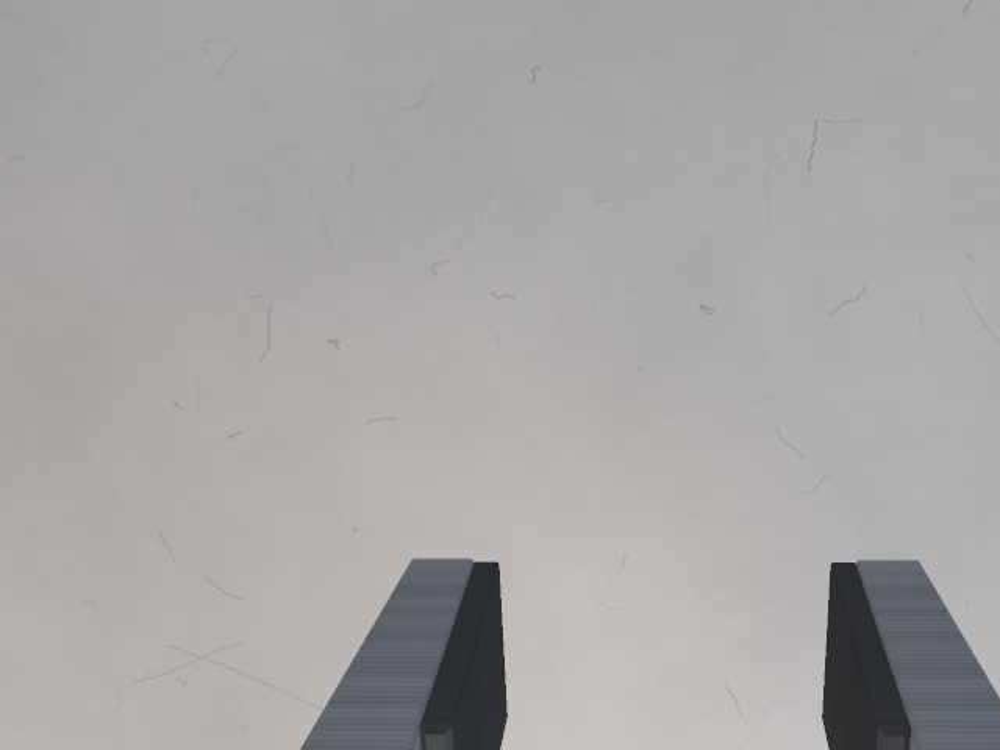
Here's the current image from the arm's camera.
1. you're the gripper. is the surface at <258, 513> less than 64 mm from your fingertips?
no
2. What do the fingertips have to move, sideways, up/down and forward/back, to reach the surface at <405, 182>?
48 mm left; 21 mm up; 121 mm forward
